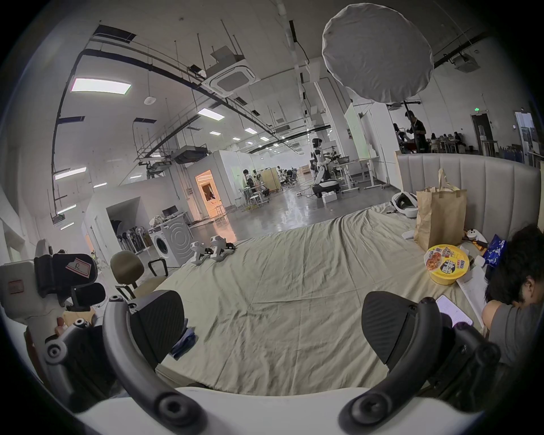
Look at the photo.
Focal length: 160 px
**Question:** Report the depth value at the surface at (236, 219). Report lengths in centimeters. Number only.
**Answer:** 532.0

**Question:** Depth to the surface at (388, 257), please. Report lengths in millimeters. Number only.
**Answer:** 552

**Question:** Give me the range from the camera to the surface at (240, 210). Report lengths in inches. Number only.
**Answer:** 265.2

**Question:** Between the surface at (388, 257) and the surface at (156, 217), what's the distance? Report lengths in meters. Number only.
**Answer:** 3.245

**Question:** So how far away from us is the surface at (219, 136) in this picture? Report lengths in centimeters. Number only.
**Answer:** 733.3

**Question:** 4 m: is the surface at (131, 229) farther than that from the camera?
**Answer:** Yes.

